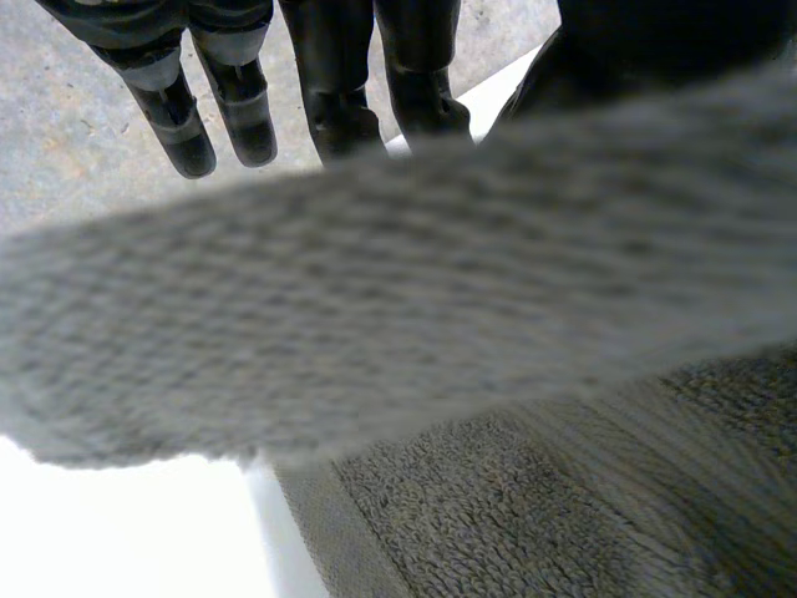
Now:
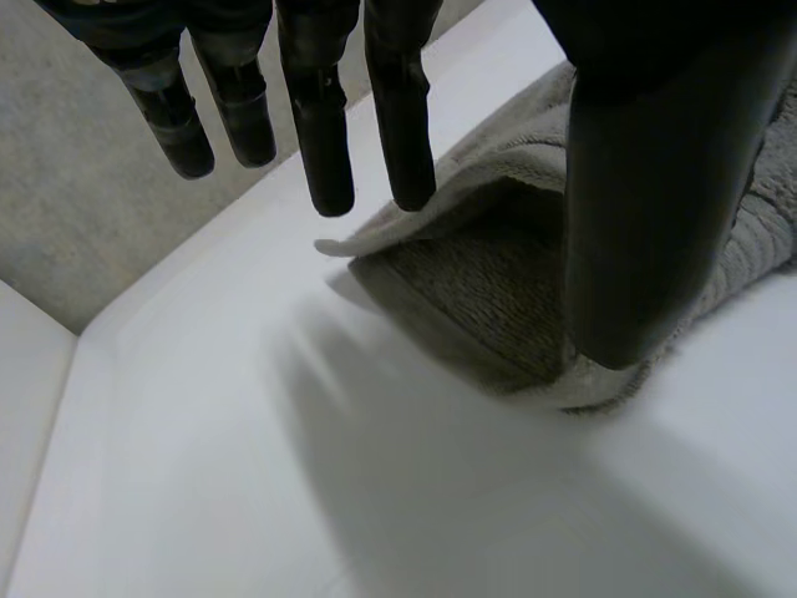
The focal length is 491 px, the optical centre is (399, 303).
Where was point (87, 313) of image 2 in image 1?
out of view
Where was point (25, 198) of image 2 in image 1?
out of view
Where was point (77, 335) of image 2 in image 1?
out of view
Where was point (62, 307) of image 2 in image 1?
out of view
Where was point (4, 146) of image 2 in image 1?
out of view
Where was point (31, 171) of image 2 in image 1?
out of view
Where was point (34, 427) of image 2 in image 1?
out of view
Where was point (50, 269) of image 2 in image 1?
out of view
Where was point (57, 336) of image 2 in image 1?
out of view
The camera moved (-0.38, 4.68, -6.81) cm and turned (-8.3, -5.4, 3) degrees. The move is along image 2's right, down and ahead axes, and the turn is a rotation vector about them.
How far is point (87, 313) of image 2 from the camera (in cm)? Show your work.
Match in image 1: out of view, so can't triangulate
Depth: about 57.9 cm
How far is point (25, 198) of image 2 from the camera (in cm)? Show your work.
Match in image 1: out of view, so can't triangulate
Depth: about 51.9 cm
